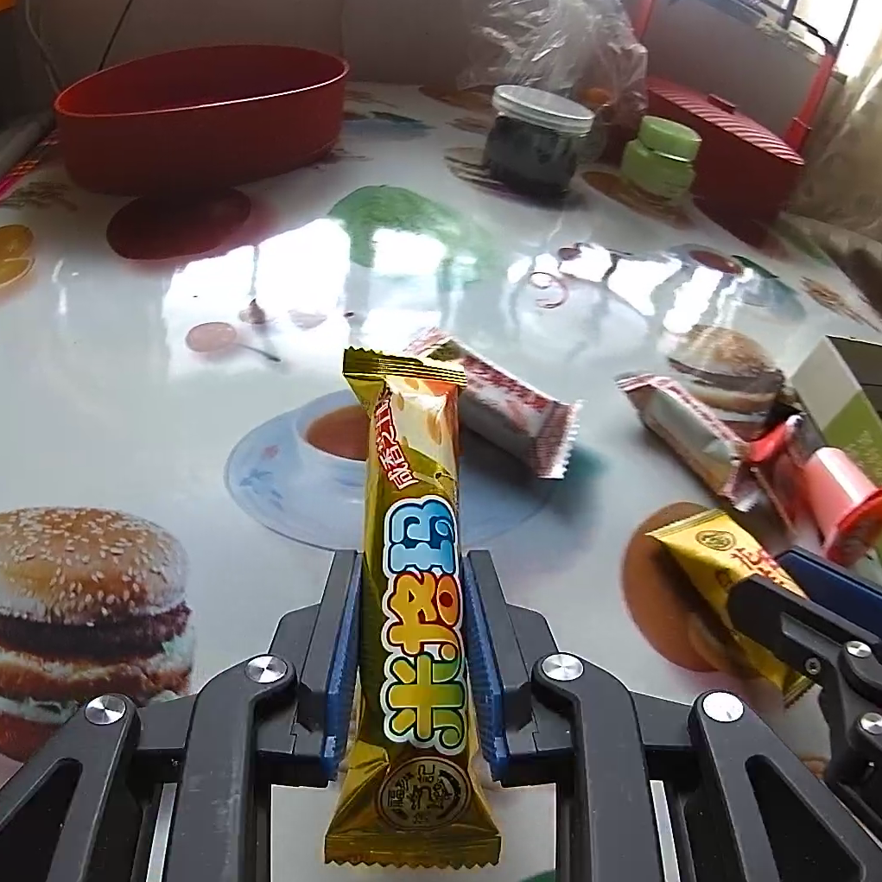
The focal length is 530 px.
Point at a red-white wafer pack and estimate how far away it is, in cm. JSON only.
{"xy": [528, 423], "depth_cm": 17.4}
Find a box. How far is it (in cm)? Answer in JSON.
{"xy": [853, 415], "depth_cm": 19.4}
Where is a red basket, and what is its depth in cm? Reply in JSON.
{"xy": [196, 119], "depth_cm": 23.8}
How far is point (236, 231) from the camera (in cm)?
25.1
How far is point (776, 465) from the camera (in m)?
0.179
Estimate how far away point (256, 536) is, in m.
0.153
